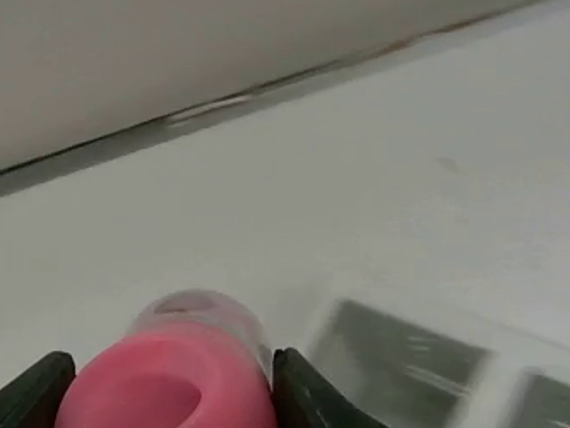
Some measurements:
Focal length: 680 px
The distance from the camera to the spot at pixel (170, 394) is 12.0 centimeters.
The camera is separated from the spot at pixel (55, 149) by 69.4 centimeters.
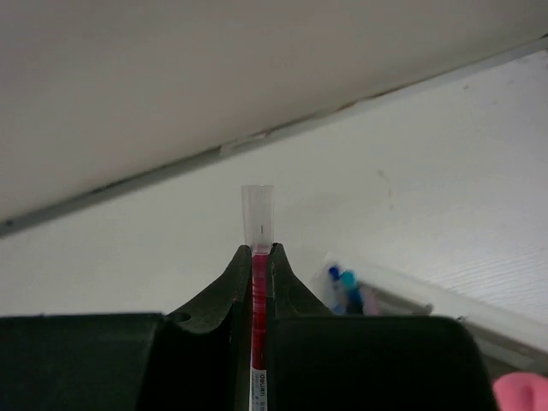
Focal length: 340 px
The distance from the camera to the spot at pixel (441, 26) is 45.2 centimeters.
The camera is separated from the spot at pixel (231, 112) by 53.1 centimeters.
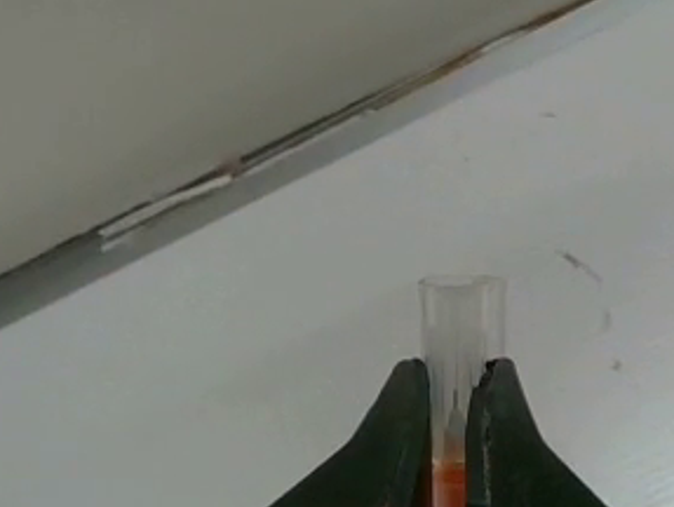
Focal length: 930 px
The distance from the camera to the spot at pixel (228, 428) is 42.7 centimeters.
The camera is separated from the spot at pixel (179, 463) by 43.0 centimeters.
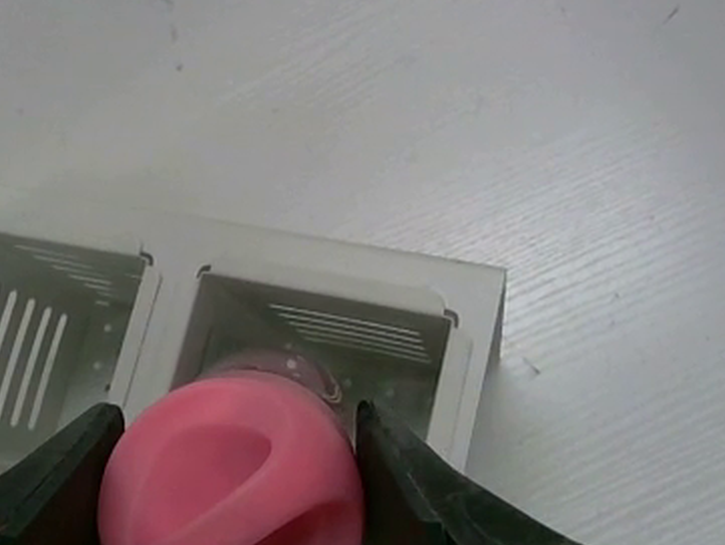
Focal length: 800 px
The distance from the camera to the spot at pixel (248, 340) is 25.4 centimeters.
The camera is separated from the spot at pixel (607, 23) by 37.8 centimeters.
